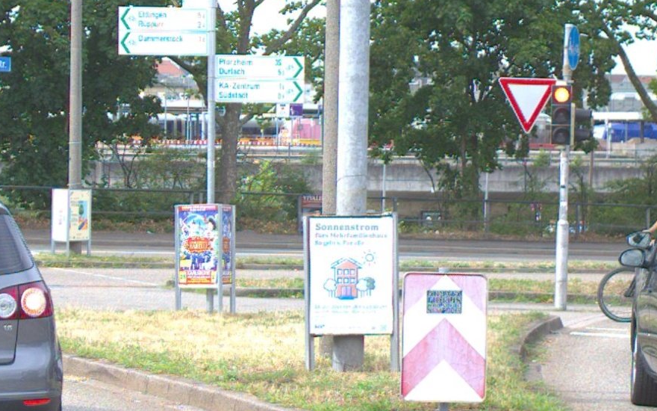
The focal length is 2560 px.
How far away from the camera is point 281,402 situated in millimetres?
17164

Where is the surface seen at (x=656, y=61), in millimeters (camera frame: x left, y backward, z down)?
(-7964, -62608, -3470)

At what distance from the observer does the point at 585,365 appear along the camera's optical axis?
79.0 ft

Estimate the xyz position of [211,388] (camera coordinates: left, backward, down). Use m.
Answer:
(0.83, -18.19, 1.30)

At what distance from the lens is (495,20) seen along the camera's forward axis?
191ft

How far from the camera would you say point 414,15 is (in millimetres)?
60698

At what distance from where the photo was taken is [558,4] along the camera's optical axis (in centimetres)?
5933

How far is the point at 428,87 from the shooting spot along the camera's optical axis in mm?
59065

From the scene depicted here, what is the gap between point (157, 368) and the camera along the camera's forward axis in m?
19.7

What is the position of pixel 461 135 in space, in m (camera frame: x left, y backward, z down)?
(-3.18, -61.29, -1.65)

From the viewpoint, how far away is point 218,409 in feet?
59.0

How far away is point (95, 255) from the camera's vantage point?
143 feet
